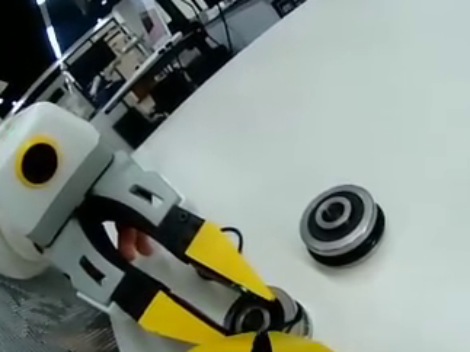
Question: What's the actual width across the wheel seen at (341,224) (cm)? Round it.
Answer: 4

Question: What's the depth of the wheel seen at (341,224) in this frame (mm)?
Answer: 142

